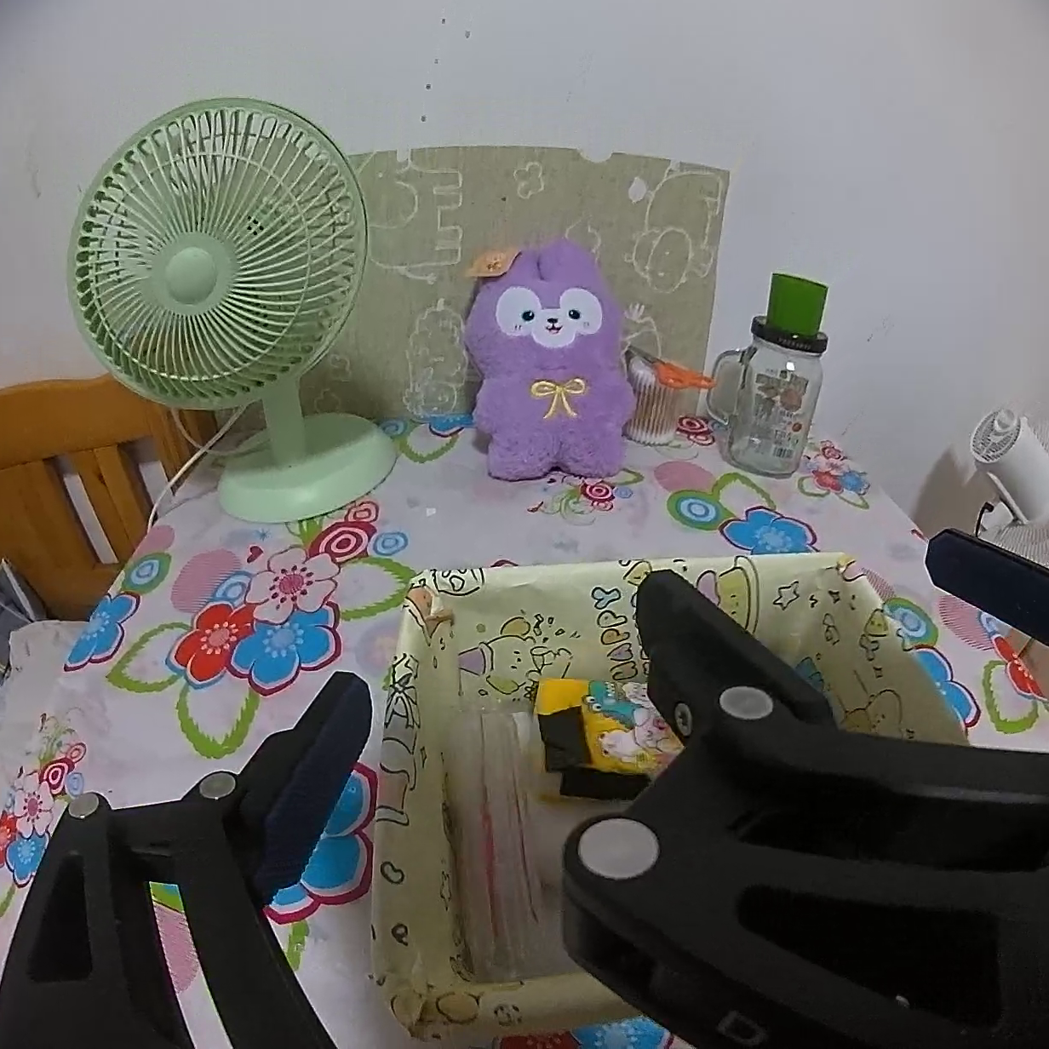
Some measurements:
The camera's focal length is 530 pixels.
To drag the purple plush at (x=544, y=328) away from the green lid at (x=794, y=301), should I pull it rightward in the picture?
[A] no [B] yes
Answer: A
Reading the scene right to left like a line of text, which comes first, the green lid at (x=794, y=301) or the green fan at (x=217, y=251)?
[A] the green lid [B] the green fan
Answer: A
If someone denied that the purple plush at (x=544, y=328) is farther from the camera than the green fan at (x=217, y=251), would they be wrong or right?
[A] wrong [B] right
Answer: A
Starting at the green fan at (x=217, y=251) in the picture, which horizontal direction leads away from the purple plush at (x=544, y=328), left or right?
[A] left [B] right
Answer: A
